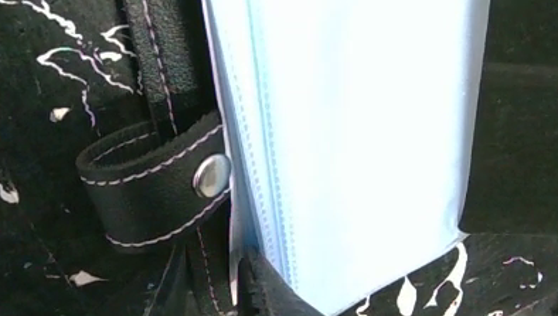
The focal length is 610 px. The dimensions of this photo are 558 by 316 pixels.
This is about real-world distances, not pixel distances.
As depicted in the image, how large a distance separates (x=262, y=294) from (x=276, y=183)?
0.099ft

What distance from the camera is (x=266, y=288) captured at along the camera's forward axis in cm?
10.9

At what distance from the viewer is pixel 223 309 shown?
6.29 inches

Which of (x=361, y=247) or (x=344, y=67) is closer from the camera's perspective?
(x=344, y=67)

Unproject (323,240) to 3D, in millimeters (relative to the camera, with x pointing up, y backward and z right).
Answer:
(-19, -145, 10)

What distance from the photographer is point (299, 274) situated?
14.6cm

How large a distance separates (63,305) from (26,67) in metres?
0.060

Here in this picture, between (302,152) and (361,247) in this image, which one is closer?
(302,152)

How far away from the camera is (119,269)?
0.469 ft

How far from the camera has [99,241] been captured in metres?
0.137

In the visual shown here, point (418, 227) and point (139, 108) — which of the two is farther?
point (418, 227)

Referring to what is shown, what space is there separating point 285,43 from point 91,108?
41 millimetres

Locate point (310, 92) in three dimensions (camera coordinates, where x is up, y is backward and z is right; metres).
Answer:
(0.013, -0.125, 0.006)

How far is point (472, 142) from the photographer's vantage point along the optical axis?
15.2cm

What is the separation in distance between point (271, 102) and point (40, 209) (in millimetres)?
55

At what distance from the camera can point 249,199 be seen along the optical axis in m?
0.131

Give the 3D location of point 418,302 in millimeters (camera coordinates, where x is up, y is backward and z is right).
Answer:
(-45, -194, 43)

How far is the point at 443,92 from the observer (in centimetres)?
14.1

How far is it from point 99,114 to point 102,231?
0.029 meters

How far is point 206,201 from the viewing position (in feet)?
0.421

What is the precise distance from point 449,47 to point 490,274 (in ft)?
0.309
